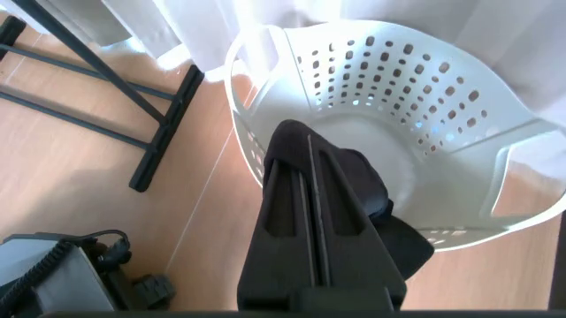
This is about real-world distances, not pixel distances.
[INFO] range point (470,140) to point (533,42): 170 mm
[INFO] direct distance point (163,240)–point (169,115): 352 mm
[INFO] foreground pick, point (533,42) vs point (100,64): point (533,42)
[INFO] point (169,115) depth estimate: 832 mm
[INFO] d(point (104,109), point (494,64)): 1001 mm
